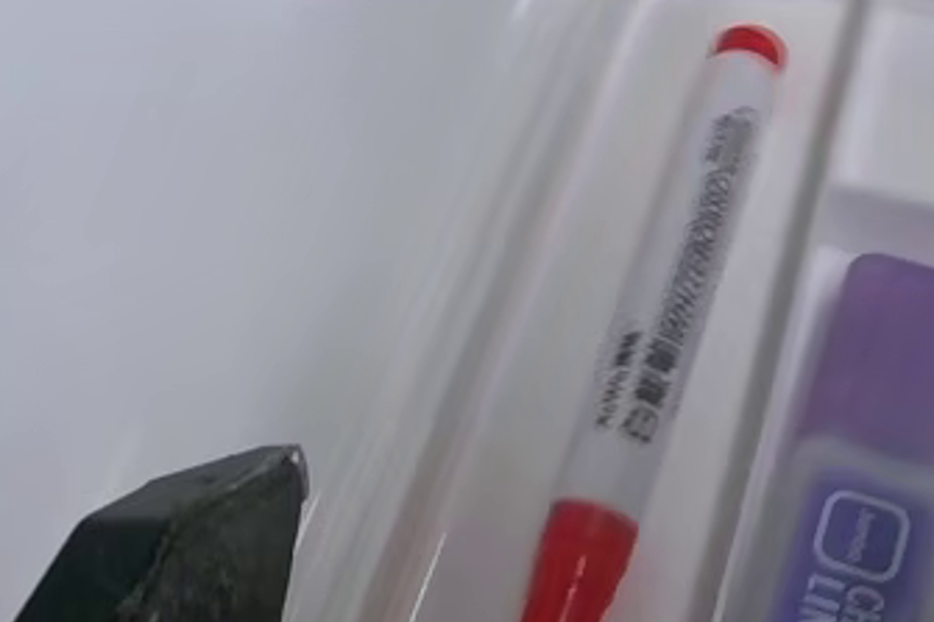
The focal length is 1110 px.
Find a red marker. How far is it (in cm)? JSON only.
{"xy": [645, 355], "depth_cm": 18.2}
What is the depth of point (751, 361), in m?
0.183
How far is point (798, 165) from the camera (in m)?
0.200
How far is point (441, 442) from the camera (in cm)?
17.6
